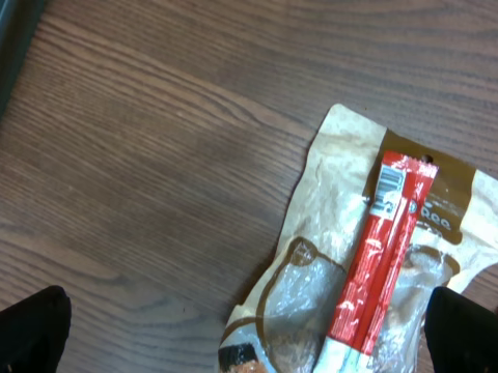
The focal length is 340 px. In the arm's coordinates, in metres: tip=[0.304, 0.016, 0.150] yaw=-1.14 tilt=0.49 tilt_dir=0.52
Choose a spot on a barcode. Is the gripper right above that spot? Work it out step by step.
Barcode: at (391, 175)
Spot straight below the gripper: (251, 239)
Error right in the picture ~ 0.089 m
Error up in the picture ~ 0.047 m
Picture right, in the arm's axes = (cos(yaw), sin(yaw)) = (cos(-1.14), sin(-1.14)) = (0.418, -0.909)
Picture up, in the arm's axes = (-sin(yaw), cos(yaw)) = (0.909, 0.418)
Move = error right * picture right + error up * picture up = 0.089 * (0.418, -0.909) + 0.047 * (0.909, 0.418) = (0.080, -0.061) m
Target = tip + move = (0.304, 0.016) + (0.080, -0.061) = (0.384, -0.045) m
Length of the move = sqrt(0.080**2 + (-0.061)**2) = 0.101 m
Lined up (within 0.02 m)? 0.101 >= 0.02, so no
